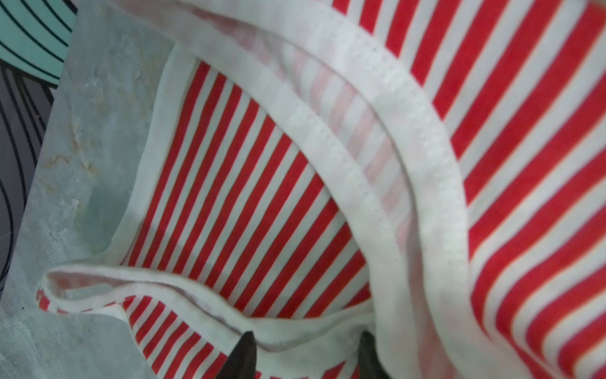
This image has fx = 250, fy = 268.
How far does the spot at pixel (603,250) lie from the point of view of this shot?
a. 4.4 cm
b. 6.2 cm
b

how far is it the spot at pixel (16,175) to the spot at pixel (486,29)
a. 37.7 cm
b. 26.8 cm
b

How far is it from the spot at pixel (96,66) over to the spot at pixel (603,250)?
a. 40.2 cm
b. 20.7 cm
b

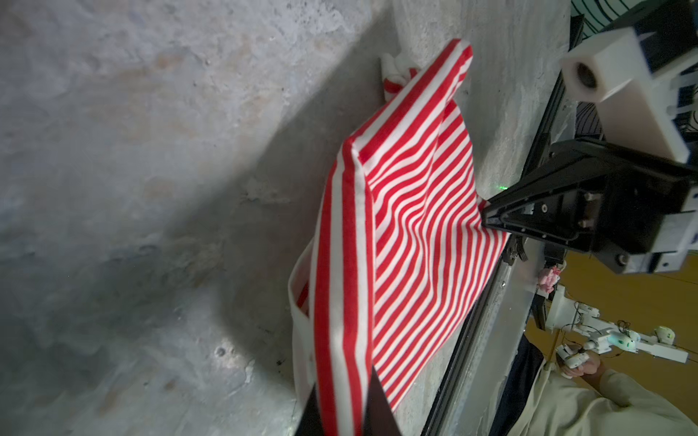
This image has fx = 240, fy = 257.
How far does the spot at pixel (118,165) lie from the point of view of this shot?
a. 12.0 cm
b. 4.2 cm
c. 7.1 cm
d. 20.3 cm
c

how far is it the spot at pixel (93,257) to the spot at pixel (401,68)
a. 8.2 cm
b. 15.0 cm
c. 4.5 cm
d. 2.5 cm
b

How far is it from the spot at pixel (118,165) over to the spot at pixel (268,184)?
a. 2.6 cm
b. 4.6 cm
b

